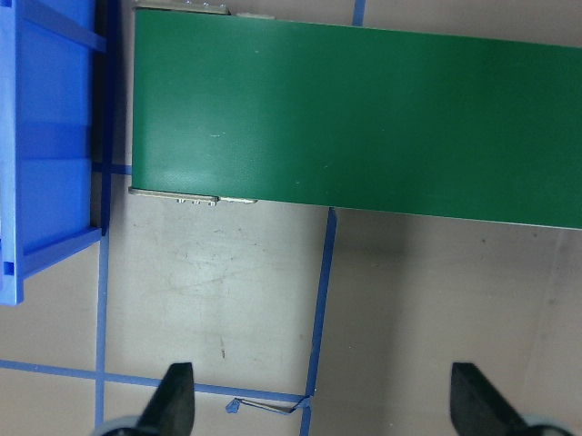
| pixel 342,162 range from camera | 363 millimetres |
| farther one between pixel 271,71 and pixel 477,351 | pixel 477,351 |
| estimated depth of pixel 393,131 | 358 millimetres |
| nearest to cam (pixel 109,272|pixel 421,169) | pixel 421,169 |
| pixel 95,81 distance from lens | 419 millimetres |
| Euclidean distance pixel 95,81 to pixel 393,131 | 295 millimetres |
